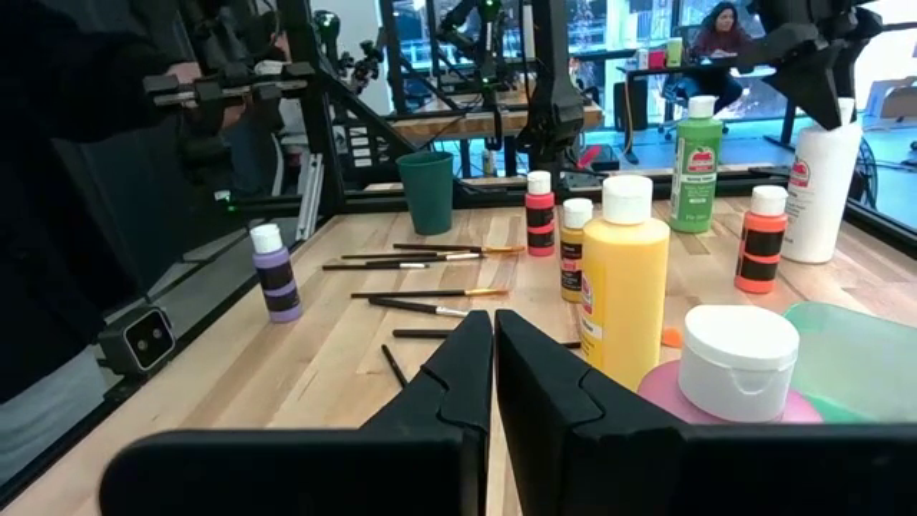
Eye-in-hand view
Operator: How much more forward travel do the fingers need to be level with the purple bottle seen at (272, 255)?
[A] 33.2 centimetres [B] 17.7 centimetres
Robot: A
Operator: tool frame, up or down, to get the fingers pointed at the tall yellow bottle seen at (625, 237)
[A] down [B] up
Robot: A
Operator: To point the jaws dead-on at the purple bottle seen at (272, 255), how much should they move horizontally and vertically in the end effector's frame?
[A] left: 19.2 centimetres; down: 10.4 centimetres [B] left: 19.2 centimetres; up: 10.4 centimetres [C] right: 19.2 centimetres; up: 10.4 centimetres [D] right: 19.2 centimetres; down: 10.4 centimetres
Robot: A
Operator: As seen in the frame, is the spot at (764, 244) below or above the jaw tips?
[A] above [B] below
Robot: A
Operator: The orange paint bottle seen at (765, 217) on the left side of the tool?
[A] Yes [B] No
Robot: B
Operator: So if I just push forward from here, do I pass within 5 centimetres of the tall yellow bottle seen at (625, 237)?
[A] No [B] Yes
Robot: A
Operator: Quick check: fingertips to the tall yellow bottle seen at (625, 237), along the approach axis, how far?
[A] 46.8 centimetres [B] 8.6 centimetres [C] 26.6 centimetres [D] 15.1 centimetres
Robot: D
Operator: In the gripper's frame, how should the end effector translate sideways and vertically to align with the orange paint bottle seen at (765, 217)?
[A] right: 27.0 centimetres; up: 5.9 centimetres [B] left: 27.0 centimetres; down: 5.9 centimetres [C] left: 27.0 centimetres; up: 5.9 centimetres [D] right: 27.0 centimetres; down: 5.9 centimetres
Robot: D
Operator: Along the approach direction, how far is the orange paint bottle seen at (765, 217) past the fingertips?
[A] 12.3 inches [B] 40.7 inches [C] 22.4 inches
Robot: A
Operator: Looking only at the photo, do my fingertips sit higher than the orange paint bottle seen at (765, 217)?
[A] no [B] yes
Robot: A
